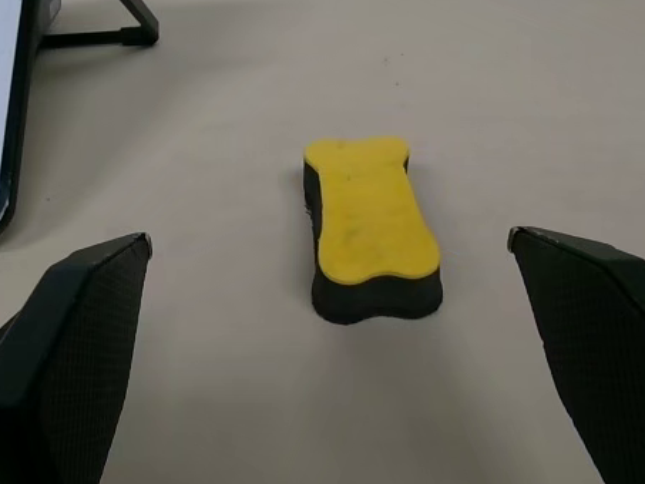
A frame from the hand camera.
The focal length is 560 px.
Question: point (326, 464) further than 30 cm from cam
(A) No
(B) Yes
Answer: (A)

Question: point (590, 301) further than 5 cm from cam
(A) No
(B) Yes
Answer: (B)

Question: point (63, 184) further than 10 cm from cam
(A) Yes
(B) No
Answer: (A)

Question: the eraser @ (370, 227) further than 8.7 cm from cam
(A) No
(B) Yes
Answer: (B)

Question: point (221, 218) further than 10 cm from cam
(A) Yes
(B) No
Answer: (A)

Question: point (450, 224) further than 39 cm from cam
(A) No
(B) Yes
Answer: (A)

